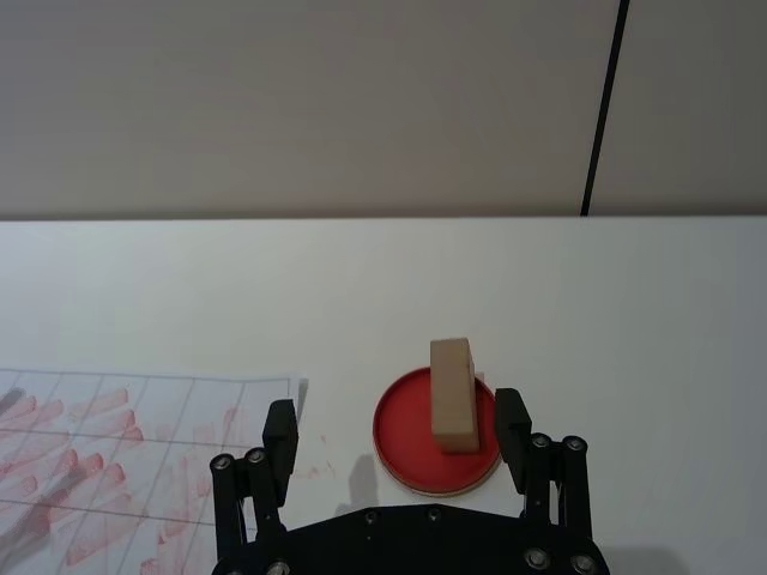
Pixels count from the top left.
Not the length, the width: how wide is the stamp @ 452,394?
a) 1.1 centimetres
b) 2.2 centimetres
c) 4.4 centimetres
b
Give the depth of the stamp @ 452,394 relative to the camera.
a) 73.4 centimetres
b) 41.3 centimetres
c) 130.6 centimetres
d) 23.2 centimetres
d
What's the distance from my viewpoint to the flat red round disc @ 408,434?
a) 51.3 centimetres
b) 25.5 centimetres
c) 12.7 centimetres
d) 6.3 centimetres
b
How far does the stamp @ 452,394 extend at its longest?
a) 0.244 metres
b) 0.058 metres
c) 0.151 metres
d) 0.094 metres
b
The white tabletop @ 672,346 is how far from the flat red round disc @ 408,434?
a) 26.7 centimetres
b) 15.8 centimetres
b
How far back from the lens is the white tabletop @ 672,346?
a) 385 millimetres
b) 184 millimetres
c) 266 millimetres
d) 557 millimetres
c
